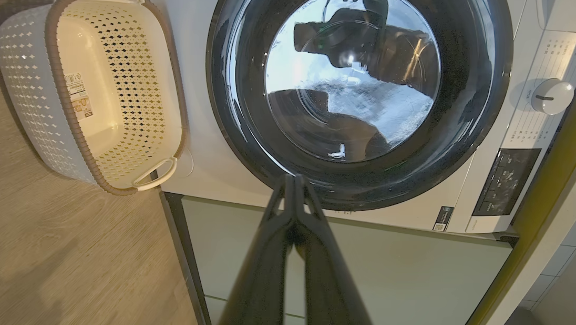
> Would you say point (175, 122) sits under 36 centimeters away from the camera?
no
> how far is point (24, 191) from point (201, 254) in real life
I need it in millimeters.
462 millimeters
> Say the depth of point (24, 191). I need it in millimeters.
396 millimeters
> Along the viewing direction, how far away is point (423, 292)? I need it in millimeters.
613 millimeters
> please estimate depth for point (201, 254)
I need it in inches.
30.3 inches
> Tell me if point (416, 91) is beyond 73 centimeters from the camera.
no
